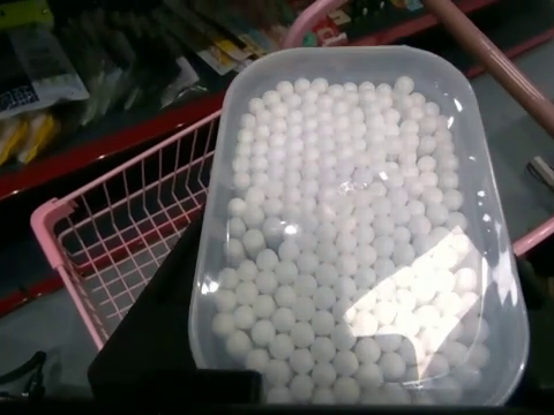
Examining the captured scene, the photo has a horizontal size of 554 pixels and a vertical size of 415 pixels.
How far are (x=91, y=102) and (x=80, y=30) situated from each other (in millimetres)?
178

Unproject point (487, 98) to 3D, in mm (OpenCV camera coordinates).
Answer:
(967, -502, 1679)

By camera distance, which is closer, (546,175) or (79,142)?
(79,142)

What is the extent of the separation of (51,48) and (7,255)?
0.621 meters

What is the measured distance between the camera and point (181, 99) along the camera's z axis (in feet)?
2.735

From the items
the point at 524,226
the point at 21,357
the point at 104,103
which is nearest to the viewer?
the point at 104,103

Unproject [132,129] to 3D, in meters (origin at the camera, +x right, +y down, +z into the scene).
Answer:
(-0.300, -0.162, 0.806)

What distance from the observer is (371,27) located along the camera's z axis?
1.011 metres

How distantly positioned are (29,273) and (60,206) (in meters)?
0.723

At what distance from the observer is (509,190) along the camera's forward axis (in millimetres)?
1533

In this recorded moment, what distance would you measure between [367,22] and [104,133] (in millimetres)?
727

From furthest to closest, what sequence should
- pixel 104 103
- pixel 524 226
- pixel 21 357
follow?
1. pixel 524 226
2. pixel 21 357
3. pixel 104 103

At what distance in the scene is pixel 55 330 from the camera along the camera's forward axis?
1106 mm

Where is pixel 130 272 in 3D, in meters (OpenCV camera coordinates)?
(-0.444, 0.199, 1.183)

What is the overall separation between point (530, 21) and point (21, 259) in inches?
88.75

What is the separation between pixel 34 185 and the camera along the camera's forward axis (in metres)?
0.761

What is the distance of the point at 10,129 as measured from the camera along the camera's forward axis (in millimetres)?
694

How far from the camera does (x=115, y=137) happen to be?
79.6 centimetres

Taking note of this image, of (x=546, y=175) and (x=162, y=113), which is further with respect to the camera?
(x=546, y=175)

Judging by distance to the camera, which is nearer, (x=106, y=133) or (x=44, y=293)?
(x=106, y=133)

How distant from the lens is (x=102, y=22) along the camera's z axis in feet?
2.732

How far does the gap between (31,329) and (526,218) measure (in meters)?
1.797

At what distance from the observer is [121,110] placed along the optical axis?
2.617ft
